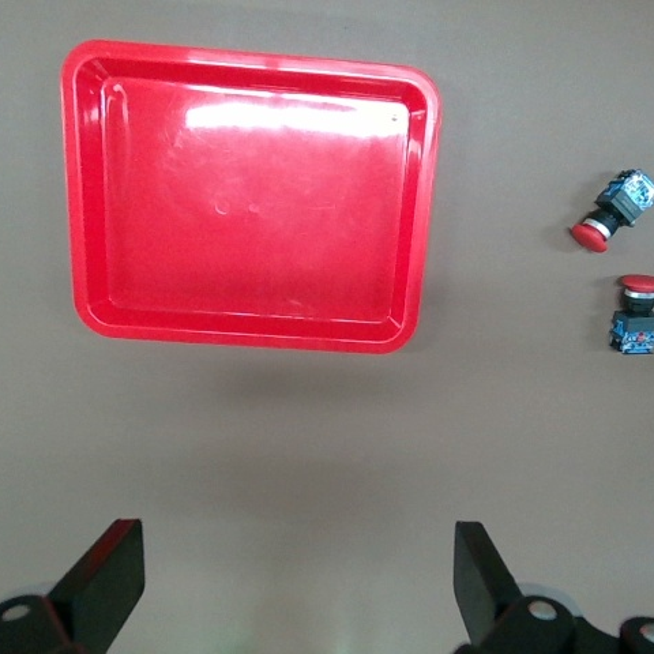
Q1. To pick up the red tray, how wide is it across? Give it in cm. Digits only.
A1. 32.9

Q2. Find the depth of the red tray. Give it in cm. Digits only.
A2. 50.7

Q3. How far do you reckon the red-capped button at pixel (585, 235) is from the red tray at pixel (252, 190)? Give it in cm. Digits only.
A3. 32.3

